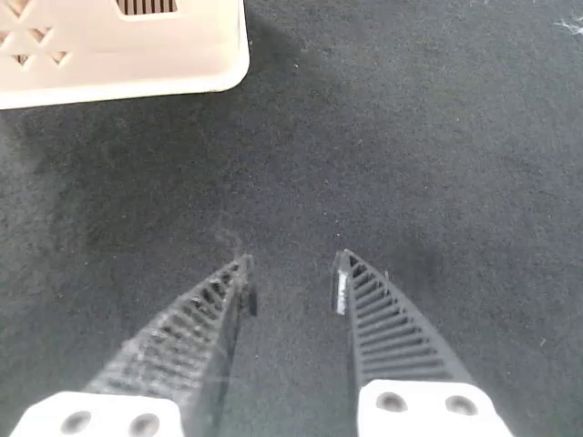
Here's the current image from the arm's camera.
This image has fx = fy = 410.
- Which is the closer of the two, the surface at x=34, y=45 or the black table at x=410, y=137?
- The surface at x=34, y=45
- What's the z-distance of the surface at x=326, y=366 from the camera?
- 18.2 centimetres
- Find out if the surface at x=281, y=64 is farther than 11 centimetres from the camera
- Yes
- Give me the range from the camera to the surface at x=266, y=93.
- 22.2 centimetres
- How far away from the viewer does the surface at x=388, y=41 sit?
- 23.5 centimetres
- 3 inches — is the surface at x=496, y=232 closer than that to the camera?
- No
